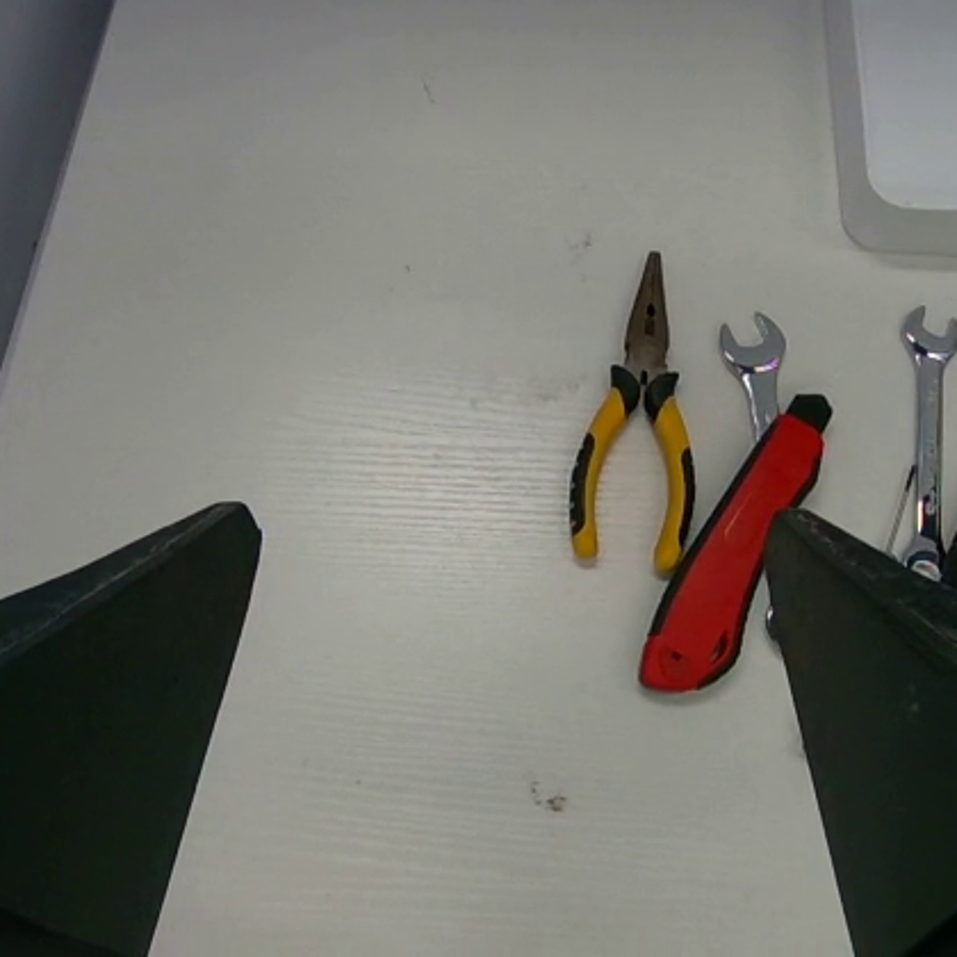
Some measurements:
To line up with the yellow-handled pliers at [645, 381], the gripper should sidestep right.
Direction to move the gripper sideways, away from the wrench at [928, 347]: left.
